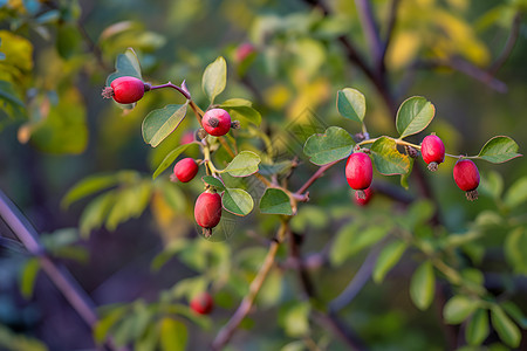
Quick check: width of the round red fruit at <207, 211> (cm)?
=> Approx. 1.1 centimeters
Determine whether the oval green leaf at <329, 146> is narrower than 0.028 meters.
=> Yep
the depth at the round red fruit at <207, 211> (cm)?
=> Approx. 31.5 centimeters
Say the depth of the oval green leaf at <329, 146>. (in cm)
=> Approx. 31.9 centimeters
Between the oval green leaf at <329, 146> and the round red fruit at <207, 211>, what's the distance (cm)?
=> Approx. 6.0 centimeters
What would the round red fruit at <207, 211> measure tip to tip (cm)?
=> Approx. 1.9 centimeters
